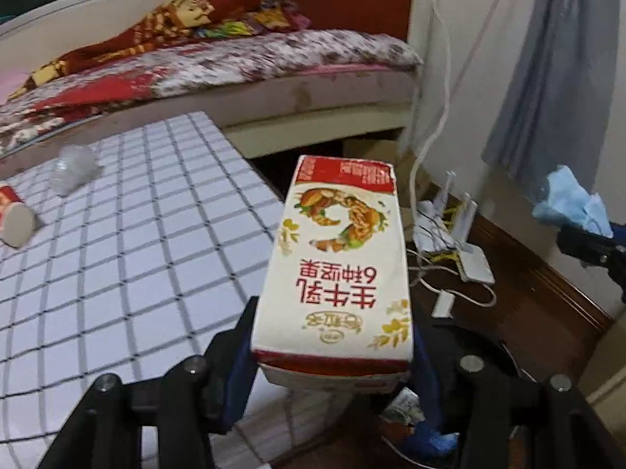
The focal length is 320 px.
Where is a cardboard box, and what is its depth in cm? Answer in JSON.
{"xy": [334, 323], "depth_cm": 9.6}
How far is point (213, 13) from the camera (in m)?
1.10
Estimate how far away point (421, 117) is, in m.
1.05
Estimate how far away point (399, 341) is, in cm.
9.1
